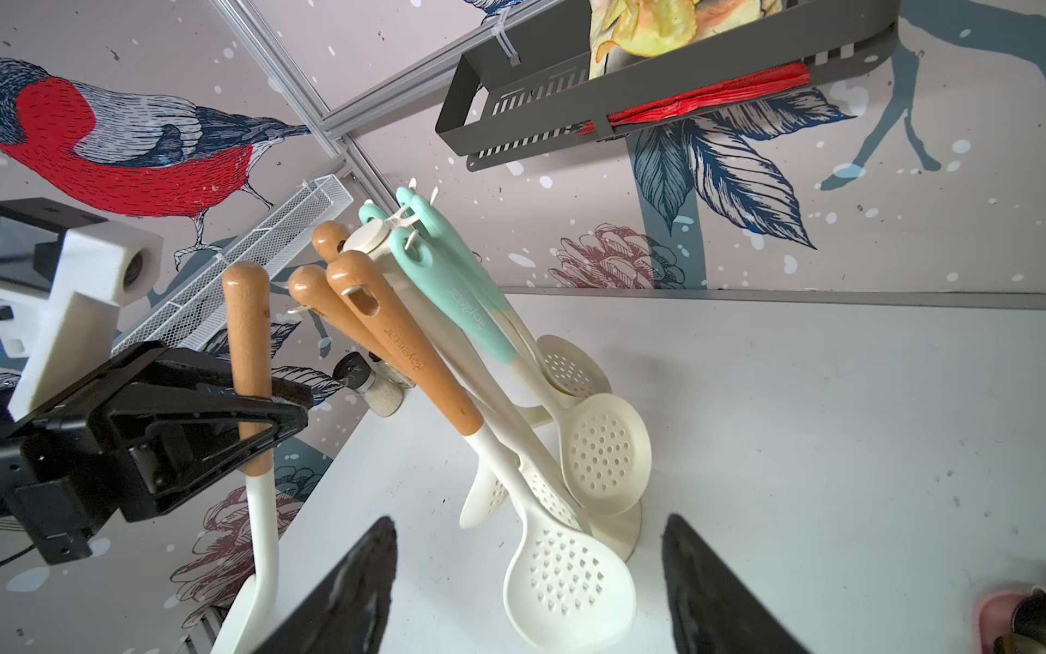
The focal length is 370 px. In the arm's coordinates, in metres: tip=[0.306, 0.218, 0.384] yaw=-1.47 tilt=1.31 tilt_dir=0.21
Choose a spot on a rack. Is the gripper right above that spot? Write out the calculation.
Rack: pixel (837, 35)
Where the gripper would land: below the picture
Error right in the picture ≈ 0.206 m
Error up in the picture ≈ 0.250 m
Picture right, in the arm's axes = (cos(yaw), sin(yaw)) = (cos(-1.47), sin(-1.47)) = (0.101, -0.995)
Picture up, in the arm's axes = (-sin(yaw), cos(yaw)) = (0.995, 0.101)
Move = error right × picture right + error up × picture up = 0.206 × (0.101, -0.995) + 0.250 × (0.995, 0.101) = (0.270, -0.180) m
Target = tip + move = (0.306, 0.218) + (0.270, -0.180) = (0.576, 0.038) m
Length of the move = √(0.270² + (-0.180)²) = 0.324 m
Lined up (within 0.02 m)? 0.324 ≥ 0.02, so no
